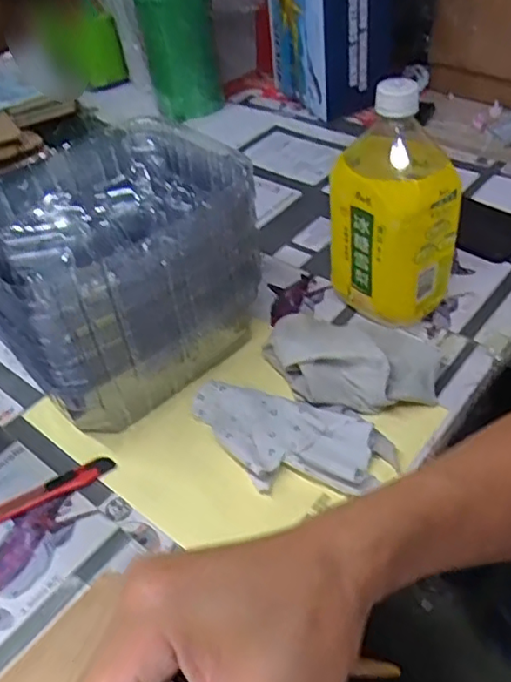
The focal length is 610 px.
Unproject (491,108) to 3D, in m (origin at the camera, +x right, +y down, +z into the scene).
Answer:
(0.332, -0.327, 0.854)

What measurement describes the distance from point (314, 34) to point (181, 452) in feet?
1.999

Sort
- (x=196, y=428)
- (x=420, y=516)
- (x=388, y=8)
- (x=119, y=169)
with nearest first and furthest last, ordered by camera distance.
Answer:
(x=420, y=516)
(x=196, y=428)
(x=119, y=169)
(x=388, y=8)

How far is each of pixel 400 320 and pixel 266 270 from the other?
0.154 meters

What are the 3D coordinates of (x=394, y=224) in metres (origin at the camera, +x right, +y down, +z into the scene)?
(0.108, -0.091, 0.473)

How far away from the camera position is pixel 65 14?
1.047m

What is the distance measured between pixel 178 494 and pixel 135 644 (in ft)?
0.776

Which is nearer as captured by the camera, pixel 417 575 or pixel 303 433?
pixel 417 575

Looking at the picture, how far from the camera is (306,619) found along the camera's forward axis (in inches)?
8.75

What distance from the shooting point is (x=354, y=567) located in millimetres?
243

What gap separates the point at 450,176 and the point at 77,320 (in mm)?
303

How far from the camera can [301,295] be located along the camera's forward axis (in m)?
0.600

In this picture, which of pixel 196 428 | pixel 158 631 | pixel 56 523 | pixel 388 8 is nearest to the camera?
pixel 158 631

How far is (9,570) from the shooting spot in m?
0.420

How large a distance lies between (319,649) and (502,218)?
1.786 feet

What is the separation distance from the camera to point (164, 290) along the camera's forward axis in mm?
445

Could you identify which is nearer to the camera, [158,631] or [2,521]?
[158,631]

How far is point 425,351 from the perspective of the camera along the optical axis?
0.518m

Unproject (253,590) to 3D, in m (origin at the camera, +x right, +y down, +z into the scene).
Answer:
(-0.001, 0.092, 0.225)

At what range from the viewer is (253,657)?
21.1 cm

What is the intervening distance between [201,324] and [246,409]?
0.078m

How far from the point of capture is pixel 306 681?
0.210 meters
